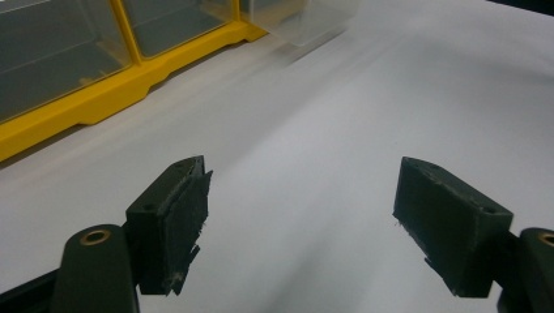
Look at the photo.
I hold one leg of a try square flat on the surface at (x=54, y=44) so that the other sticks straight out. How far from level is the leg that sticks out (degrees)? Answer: approx. 3°
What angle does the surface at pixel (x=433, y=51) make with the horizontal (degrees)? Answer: approx. 0°
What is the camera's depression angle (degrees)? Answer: approx. 49°
